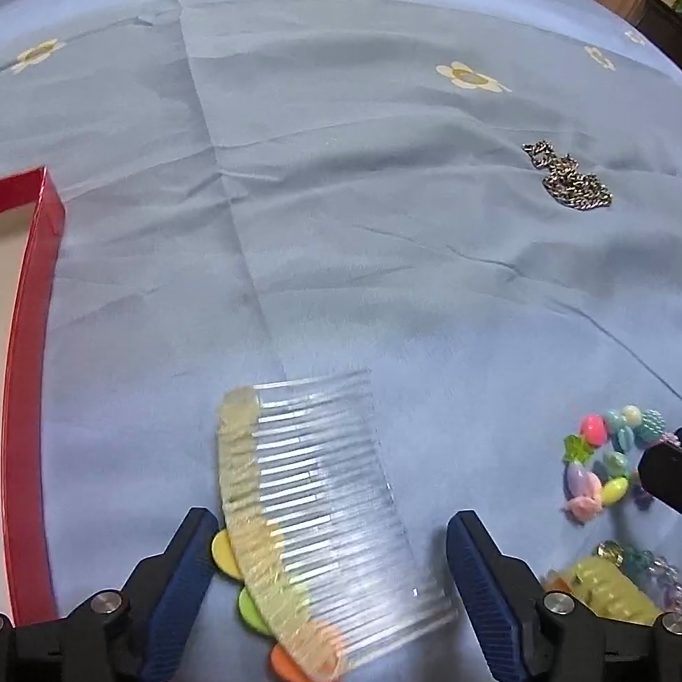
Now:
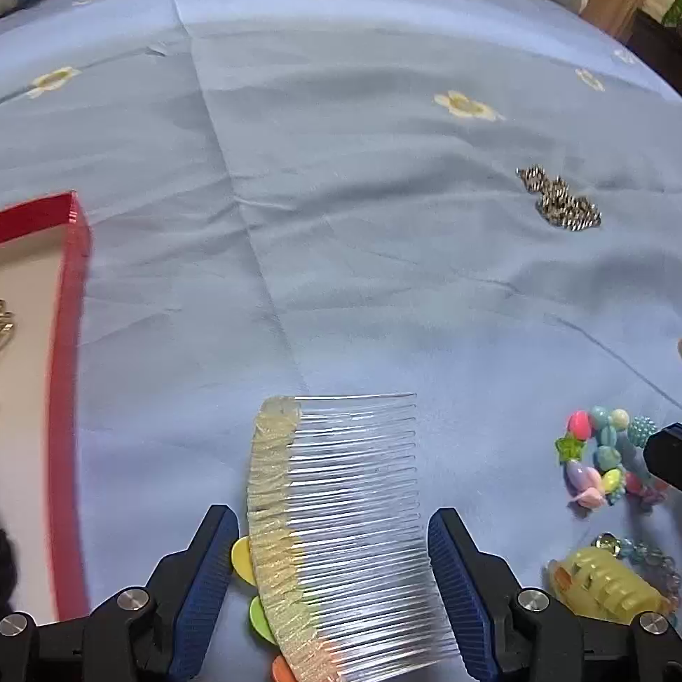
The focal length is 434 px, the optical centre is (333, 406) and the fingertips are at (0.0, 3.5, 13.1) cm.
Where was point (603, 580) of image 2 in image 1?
[605, 597]
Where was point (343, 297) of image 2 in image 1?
[330, 277]
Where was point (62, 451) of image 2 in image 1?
[25, 445]
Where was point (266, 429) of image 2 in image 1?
[229, 420]
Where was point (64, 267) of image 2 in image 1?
[29, 248]
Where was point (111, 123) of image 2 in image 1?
[93, 95]
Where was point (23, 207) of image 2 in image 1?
out of view
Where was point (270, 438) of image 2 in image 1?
[234, 428]
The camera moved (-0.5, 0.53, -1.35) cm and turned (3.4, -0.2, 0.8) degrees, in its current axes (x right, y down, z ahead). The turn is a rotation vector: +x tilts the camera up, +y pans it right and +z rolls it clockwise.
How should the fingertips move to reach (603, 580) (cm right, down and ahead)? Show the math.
Match in image 1: (605, 597)
Lens distortion: noticeable, but triangulation still works here
Without the rotation = (605, 597) rotated by (-3.4, 0.2, -0.8) degrees = (618, 625)
Shift in y = 625 − 580 = 45 px
Pixels from centre = 625 − 406 = 219 px
Depth = (focal length × move down − pixels from centre × move ahead) / shift = (434 × 0.53 − 219 × (-1.35)) / 45 = (230.02 − (-295.65)) / 45 = 525.67 / 45 = 11.7 cm
Right of the camera ≈ 9.1 cm
Down from the camera ≈ 5.9 cm
Offset = (right, down, depth) − fingertips = (9.1, 5.9, 11.7) − (0.0, 3.5, 13.1) = (9.1, 2.4, -1.4) cm
Would the fingertips close on that exact spot? no
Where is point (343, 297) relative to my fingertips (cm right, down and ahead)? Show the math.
Match in image 1: (330, 277)
Lens distortion: small
Without the rotation = (330, 277) rotated by (-3.4, 0.2, -0.8) degrees = (330, 305)
Shift in x = 330 − 343 = -13 px
Pixels from centre = 330 − 333 = -3 px
Depth = (focal length × move right − pixels from centre × move ahead) / shift = (434 × (-0.5) − (-3) × (-1.35)) / (-13) = (-217 − 4.05) / (-13) = -221.05 / (-13) = 17.0 cm
Right of the camera = (x − centre x) × depth / focal length = (343 − 333) × 17.0 / 434 = 0.4 cm
Down from the camera = (y − centre y) × depth / focal length = (297 − 406) × 17.0 / 434 = -4.3 cm
Offset = (right, down, depth) − fingertips = (0.4, -4.3, 17.0) − (0.0, 3.5, 13.1) = (0.4, -7.8, 3.9) cm
Would the fingertips close on that exact spot? no
